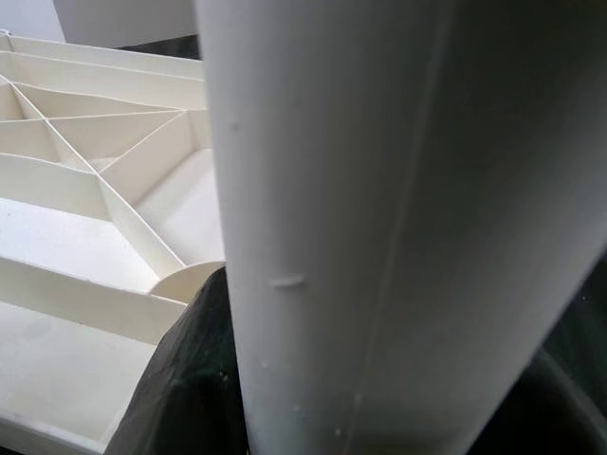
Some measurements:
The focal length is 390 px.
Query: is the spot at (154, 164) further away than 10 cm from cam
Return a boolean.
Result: True
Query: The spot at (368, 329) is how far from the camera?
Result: Roughly 5.0 cm.
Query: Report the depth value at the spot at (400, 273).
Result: Depth: 4.5 cm.
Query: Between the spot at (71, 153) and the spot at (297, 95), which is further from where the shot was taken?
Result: The spot at (71, 153) is more distant.
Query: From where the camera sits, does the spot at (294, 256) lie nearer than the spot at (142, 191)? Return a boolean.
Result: True
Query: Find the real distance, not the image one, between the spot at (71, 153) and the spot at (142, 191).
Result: About 4.8 cm, straight-line.
